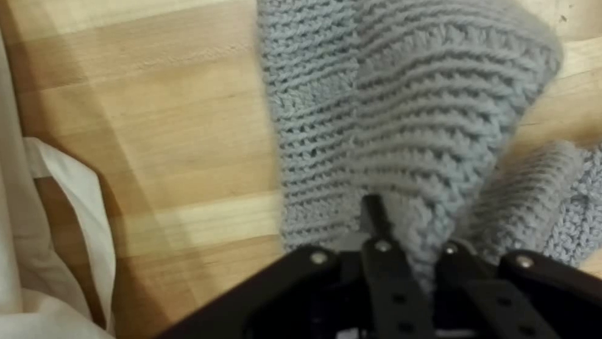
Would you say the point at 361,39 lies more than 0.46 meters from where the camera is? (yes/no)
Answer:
No
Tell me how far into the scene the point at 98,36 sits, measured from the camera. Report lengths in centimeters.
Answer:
About 24.7 centimeters
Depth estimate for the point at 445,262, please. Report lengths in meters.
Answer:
About 0.120 meters
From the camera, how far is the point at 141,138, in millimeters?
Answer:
About 260 millimeters
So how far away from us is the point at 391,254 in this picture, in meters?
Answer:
About 0.122 meters
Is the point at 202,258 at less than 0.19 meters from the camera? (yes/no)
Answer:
No
